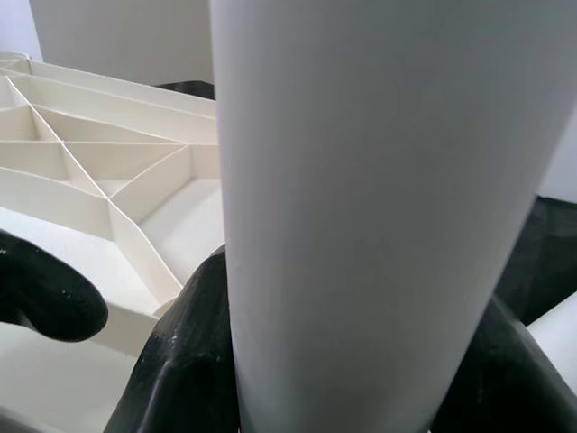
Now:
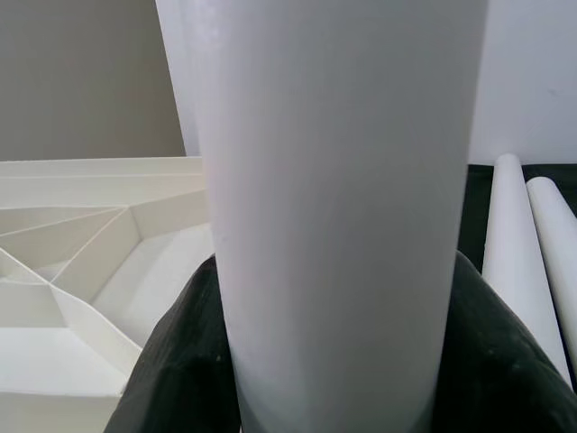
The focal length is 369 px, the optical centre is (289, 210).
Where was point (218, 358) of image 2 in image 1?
on the gripper
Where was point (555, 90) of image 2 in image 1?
out of view
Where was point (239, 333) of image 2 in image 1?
moved
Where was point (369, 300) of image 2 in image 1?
out of view
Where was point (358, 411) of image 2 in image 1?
out of view
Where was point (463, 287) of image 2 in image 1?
on the gripper
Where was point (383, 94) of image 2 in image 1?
out of view
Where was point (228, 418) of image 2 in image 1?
on the gripper
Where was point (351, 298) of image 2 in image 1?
out of view
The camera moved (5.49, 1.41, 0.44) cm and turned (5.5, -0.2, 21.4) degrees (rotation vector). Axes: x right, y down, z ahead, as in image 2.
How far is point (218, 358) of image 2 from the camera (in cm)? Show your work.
In image 1: it moves with the camera, so can't triangulate
Estimated depth ≈ 5.8 cm
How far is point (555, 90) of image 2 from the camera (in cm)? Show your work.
In image 1: out of view, so can't triangulate
Estimated depth ≈ 46.8 cm
